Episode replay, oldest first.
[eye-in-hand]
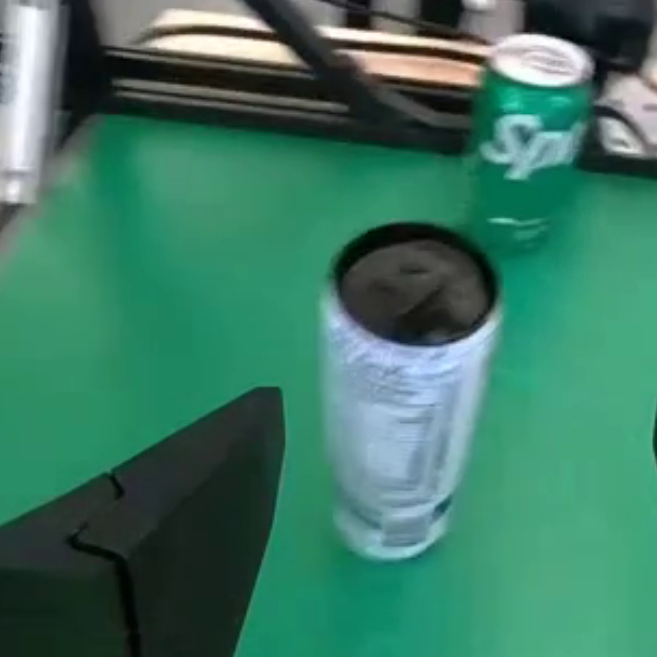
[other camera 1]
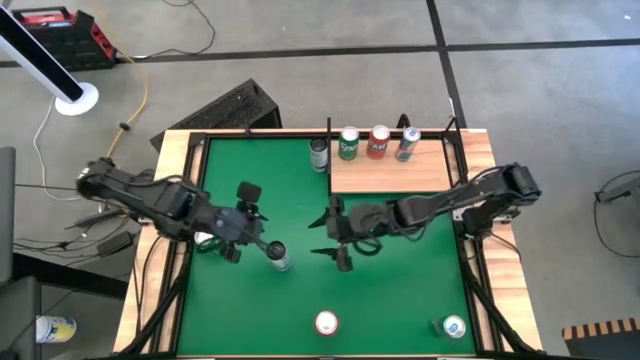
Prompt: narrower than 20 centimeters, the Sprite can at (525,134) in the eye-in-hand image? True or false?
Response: True.

